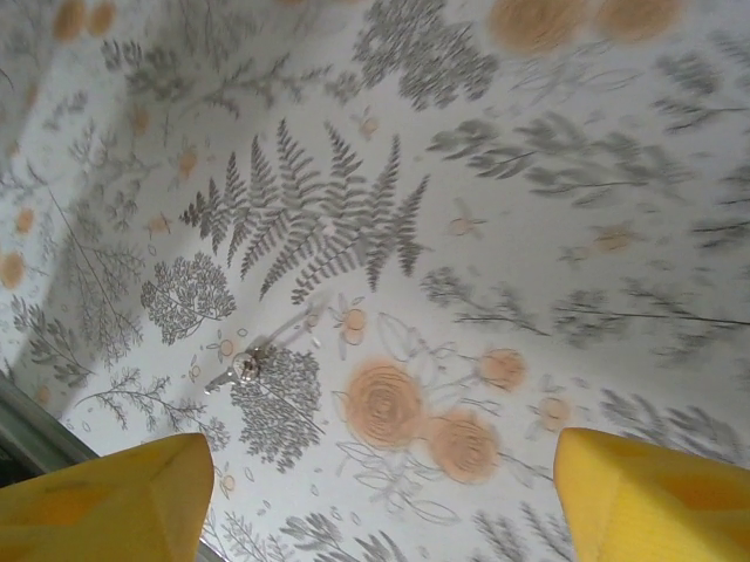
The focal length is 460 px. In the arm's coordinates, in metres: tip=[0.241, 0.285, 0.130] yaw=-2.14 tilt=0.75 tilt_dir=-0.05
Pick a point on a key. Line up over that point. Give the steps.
Key: pixel (251, 365)
Where the gripper would land: (492, 409)
Offset right in the image ~ -0.128 m
Offset up in the image ~ 0.019 m
Image right, in the arm's axes = (cos(yaw), sin(yaw)) = (cos(-2.14), sin(-2.14)) = (-0.539, -0.842)
Image up, in the arm's axes = (-sin(yaw), cos(yaw)) = (0.842, -0.539)
Move = offset right * image right + offset up * image up = -0.128 * (-0.539, -0.842) + 0.019 * (0.842, -0.539) = (0.085, 0.098) m
Target = tip + move = (0.241, 0.285) + (0.085, 0.098) = (0.326, 0.383) m
Length of the move = sqrt(0.085**2 + 0.098**2) = 0.130 m
Lined up before the move (within 0.02 m)? 0.130 >= 0.02, so no
